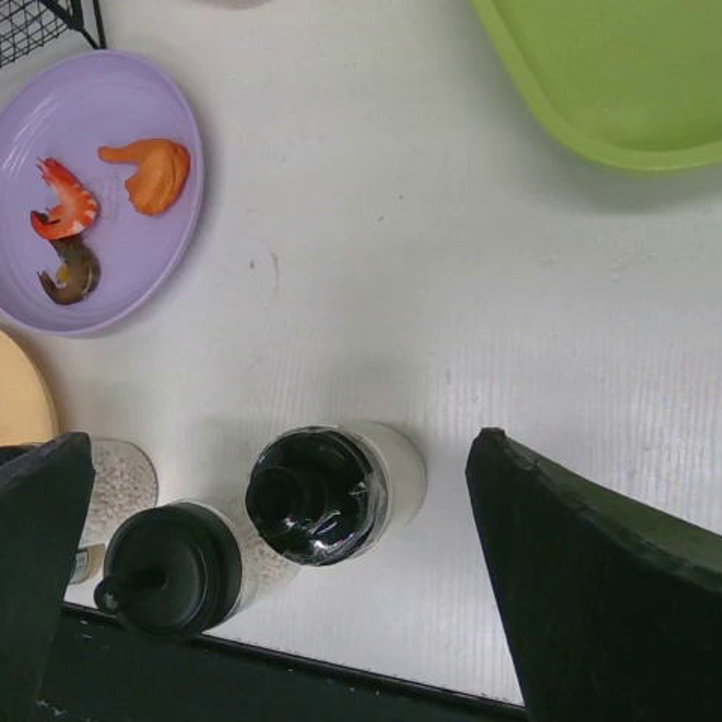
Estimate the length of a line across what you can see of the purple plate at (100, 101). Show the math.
Real span ≈ 19.8 cm
Opposite edges: (20, 322), (150, 62)
Span in pixels = √((150 − 20)² + (322 − 62)²) = 291 px
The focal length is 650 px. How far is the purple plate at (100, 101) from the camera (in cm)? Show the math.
Depth = focal length × real span ÷ span in pixels = 650 × 19.8 ÷ 291 = 44.2 cm
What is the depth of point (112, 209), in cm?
45.2
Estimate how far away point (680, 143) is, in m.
0.327
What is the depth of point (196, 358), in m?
0.422
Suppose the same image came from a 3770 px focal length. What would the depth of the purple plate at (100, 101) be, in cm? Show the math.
Depth = focal length × real span ÷ span in pixels = 3770 × 19.8 ÷ 291 = 256.5 cm
